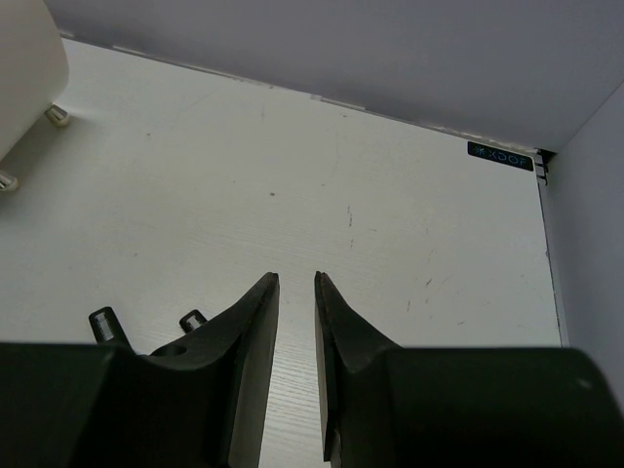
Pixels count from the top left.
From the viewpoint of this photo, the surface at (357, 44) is 582 mm away.
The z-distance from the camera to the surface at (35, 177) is 491 mm.
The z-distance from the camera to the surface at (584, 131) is 595 mm.
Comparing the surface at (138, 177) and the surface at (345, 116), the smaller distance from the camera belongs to the surface at (138, 177).
